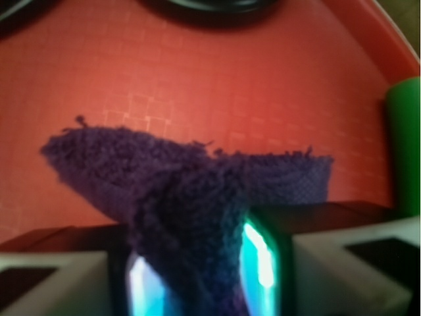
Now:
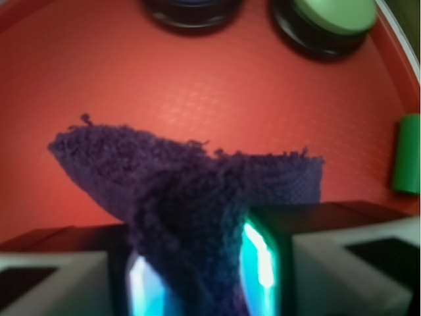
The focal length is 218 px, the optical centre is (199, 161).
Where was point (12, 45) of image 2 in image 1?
out of view
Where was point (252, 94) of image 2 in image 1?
[103, 113]
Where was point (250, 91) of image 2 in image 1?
[96, 108]
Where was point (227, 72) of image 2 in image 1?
[47, 85]
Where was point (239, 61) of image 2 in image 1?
[69, 60]
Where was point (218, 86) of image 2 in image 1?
[33, 114]
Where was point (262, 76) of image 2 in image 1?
[117, 75]
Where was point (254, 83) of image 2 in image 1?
[103, 91]
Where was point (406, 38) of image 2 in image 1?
out of view
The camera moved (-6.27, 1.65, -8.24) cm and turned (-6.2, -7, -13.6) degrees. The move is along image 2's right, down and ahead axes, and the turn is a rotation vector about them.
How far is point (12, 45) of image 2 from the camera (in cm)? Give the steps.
Match in image 1: out of view, so can't triangulate
Depth by eye ≈ 16.3 cm
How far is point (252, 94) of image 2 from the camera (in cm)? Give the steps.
Match in image 1: (103, 113)
Lens distortion: small
Corrected for the turn = (103, 113) rotated by (6.2, 7, 13.6) degrees = (147, 72)
Parallax in x = 147 - 252 = -105 px
Pixels from centre = 147 - 199 = -52 px
Depth = (focal length * move right - pixels from centre * move ahead) / parallax = (218 * (-6.27) - (-52) * (-8.24)) / (-105) = (-1366.86 - 428.48) / (-105) = -1795.34 / (-105) = 17.1 cm
